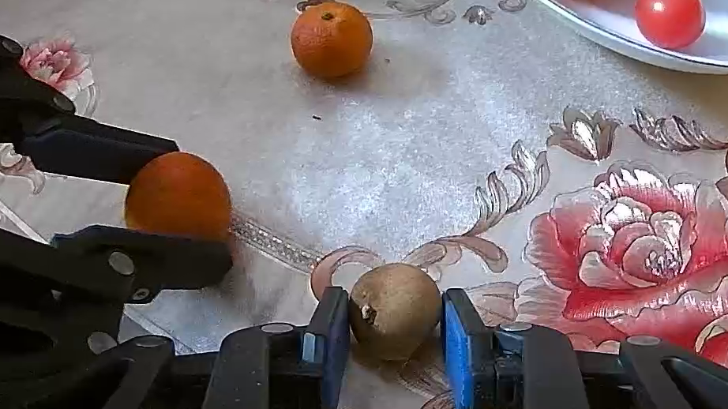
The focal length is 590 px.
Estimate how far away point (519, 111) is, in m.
0.219
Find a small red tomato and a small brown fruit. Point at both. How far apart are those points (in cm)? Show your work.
Small red tomato: at (667, 11), depth ≈ 20.7 cm
Small brown fruit: at (395, 300), depth ≈ 13.3 cm
Gap across the image ≈ 13.9 cm
Depth gap = 20.7 − 13.3 = 7.4 cm
Straight-line distance = √(gap across the image² + depth gap²) = √(13.9² + 7.4²) = 15.7 cm
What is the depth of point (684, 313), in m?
0.169
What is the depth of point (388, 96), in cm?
22.5
